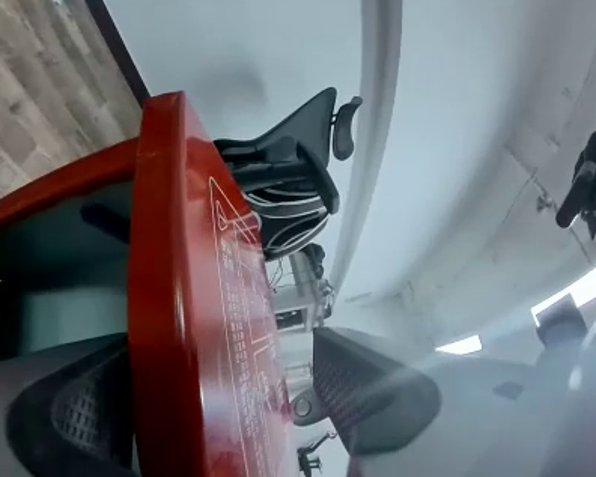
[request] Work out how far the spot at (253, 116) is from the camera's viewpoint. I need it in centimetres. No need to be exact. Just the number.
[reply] 126
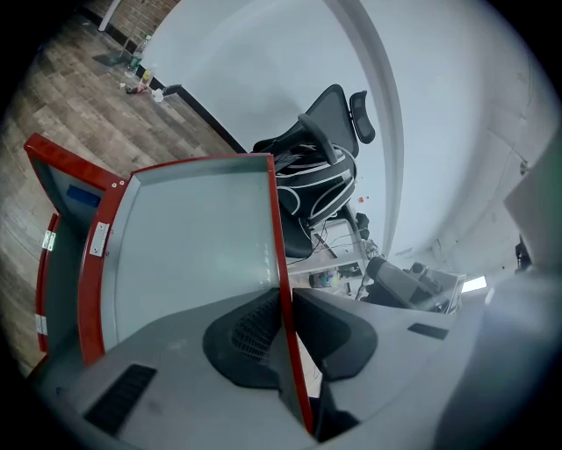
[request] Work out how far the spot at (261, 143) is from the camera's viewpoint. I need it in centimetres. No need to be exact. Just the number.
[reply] 60
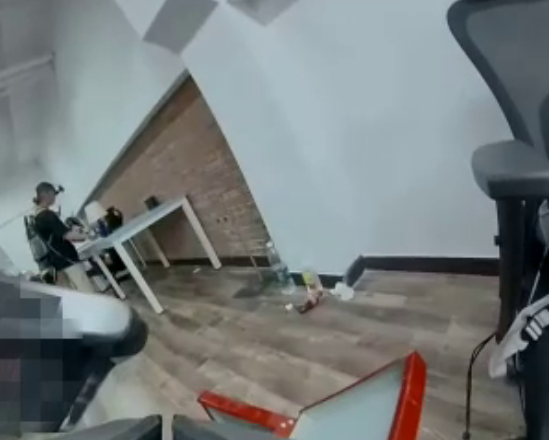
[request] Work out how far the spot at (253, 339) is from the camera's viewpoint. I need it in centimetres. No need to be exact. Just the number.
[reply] 137
